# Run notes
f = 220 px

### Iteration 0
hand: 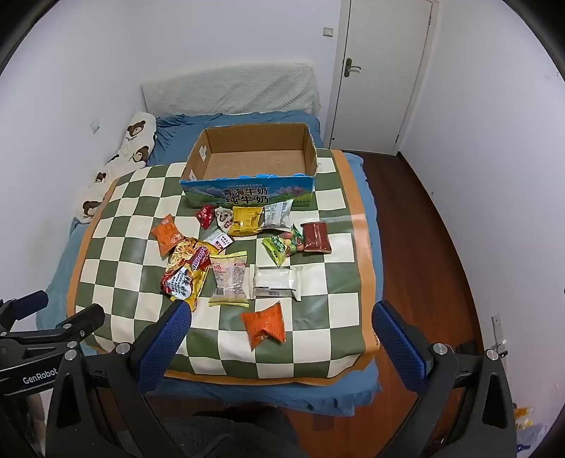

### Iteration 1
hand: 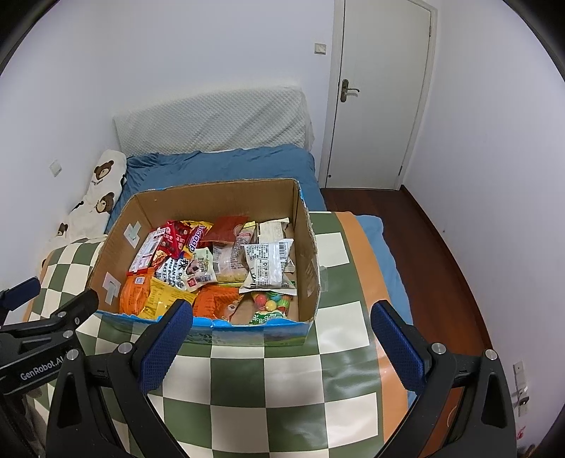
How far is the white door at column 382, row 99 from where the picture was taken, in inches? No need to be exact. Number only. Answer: 52
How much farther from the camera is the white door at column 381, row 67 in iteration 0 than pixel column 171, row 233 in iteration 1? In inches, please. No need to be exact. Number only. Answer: 38
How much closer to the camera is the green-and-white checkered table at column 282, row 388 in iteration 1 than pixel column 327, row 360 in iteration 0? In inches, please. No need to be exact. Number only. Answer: 7
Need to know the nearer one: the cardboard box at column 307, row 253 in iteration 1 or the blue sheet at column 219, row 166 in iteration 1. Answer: cardboard box
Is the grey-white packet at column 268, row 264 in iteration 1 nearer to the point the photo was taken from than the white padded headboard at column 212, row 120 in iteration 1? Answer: Yes
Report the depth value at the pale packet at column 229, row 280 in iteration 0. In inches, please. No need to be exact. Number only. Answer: 19
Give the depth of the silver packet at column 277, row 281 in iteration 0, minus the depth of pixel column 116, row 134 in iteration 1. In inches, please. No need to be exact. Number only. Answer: -31
